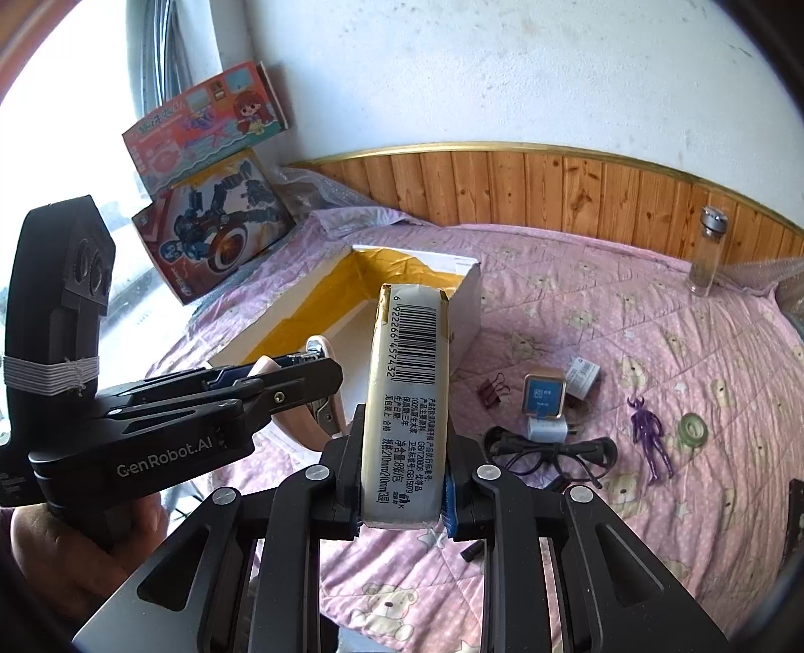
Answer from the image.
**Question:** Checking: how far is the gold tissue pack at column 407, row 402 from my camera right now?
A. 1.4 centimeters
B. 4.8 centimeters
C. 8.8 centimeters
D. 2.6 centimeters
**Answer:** C.

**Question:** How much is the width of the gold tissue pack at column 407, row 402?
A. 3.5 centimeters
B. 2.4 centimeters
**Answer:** B.

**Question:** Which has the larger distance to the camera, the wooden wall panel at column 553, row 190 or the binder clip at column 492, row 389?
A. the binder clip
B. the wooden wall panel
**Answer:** B.

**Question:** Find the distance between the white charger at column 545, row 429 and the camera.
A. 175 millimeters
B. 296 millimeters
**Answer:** B.

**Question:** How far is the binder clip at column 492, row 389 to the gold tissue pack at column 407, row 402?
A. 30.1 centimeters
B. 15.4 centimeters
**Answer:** A.

